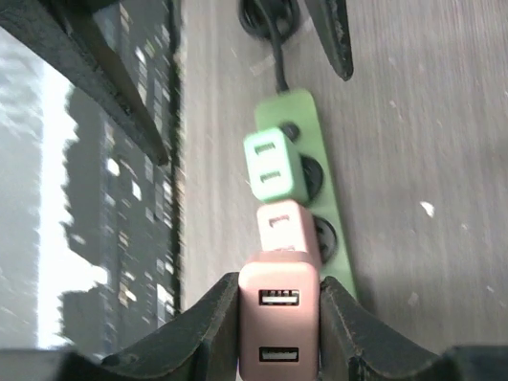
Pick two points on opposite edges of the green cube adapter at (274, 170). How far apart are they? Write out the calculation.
Real size: about 4.4 cm
Opposite edges: (266, 129), (281, 199)
Size in the image = sqrt((281 - 266)^2 + (199 - 129)^2) = 72 px
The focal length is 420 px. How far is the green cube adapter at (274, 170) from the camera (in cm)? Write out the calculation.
Depth = focal length * real size / size in the image = 420 * 4.4 / 72 = 25.7 cm
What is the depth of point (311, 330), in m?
0.13
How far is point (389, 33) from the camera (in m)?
0.32
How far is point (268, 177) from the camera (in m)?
0.24
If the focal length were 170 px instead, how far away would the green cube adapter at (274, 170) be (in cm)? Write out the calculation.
Depth = focal length * real size / size in the image = 170 * 4.4 / 72 = 10.4 cm
